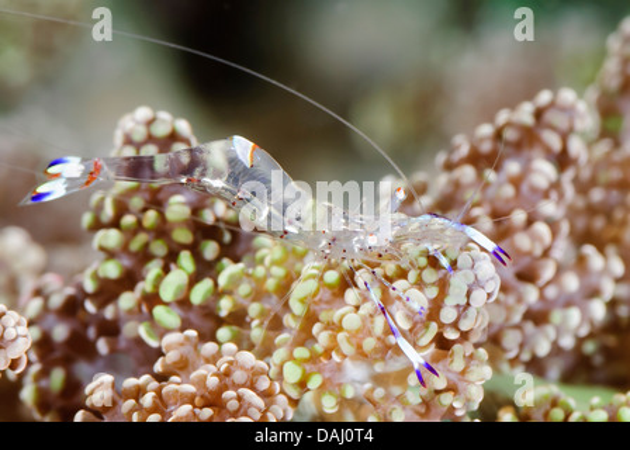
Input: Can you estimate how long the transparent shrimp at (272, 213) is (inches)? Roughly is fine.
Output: 1in.
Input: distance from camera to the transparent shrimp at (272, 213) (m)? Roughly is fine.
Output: 0.04m.
